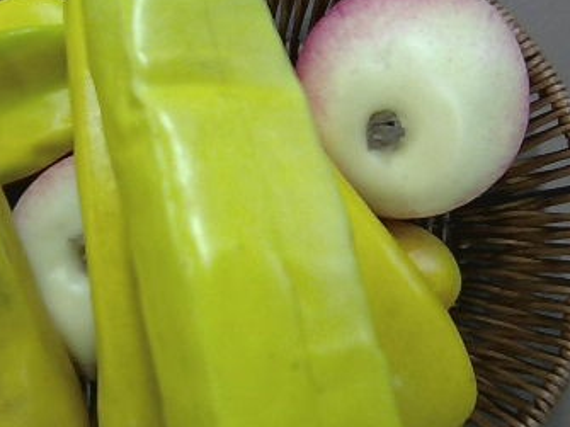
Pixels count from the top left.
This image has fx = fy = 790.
### Compare pixel column 569, row 170 with pixel column 290, row 312: which one is closer to the camera?
pixel column 290, row 312

### How far into the scene is pixel column 521, row 67, counting from the camera?
25.8 centimetres

### What's the z-distance of pixel column 458, row 317 from the camera?
31.6 centimetres

### Please determine how far apart pixel column 569, row 170 and pixel column 458, row 317 are.
6.9 centimetres

### I want to know how far pixel column 507, row 245 is from the camera.
31.2 centimetres

